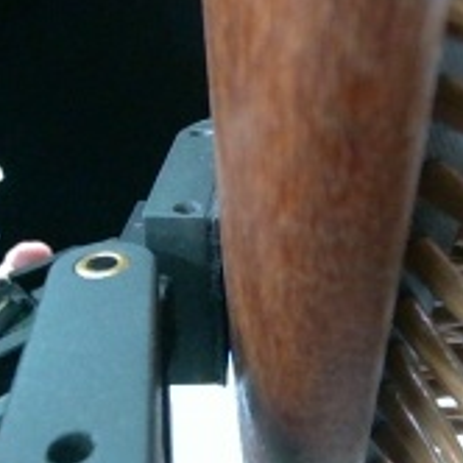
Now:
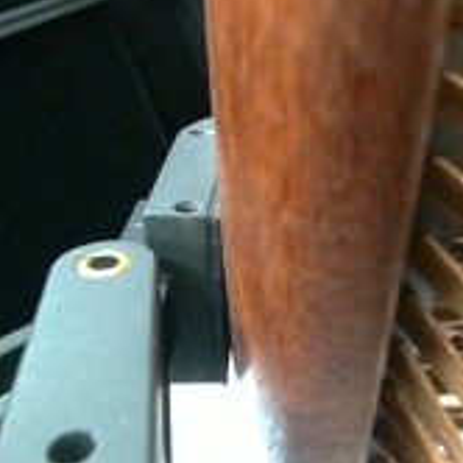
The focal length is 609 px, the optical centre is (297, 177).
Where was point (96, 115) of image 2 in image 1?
out of view
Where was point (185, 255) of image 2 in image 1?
moved
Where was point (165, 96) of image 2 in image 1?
out of view
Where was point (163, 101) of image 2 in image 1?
out of view
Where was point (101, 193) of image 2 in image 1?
hidden
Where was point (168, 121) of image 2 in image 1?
out of view
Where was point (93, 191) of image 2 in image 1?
hidden
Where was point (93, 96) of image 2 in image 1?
out of view
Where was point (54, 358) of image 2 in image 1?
on the gripper
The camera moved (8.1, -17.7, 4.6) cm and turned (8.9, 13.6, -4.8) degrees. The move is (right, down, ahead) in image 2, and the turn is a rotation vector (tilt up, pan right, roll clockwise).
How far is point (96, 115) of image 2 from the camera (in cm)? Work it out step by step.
Same point in image 1: out of view, so can't triangulate
Depth by eye ~ 123.3 cm
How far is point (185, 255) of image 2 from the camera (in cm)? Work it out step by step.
Same point in image 1: it moved, so can't triangulate
Depth by eye ~ 8.1 cm
